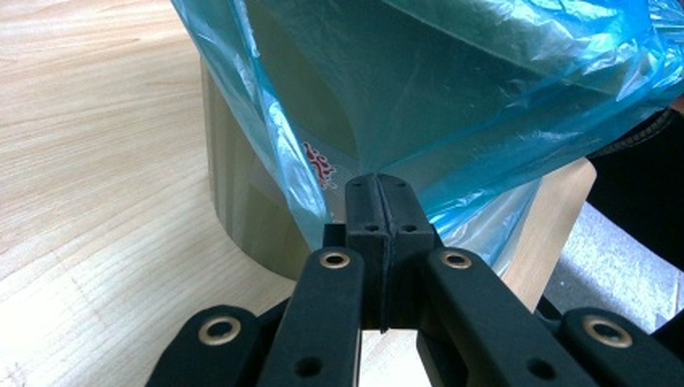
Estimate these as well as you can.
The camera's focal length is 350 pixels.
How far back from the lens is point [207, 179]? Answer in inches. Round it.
10 inches

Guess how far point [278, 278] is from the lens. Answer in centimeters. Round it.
23 centimeters

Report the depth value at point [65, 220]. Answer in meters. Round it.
0.21 meters

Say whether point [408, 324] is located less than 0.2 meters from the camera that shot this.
yes

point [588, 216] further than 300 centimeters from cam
no

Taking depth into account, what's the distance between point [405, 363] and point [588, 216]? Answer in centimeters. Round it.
155 centimeters

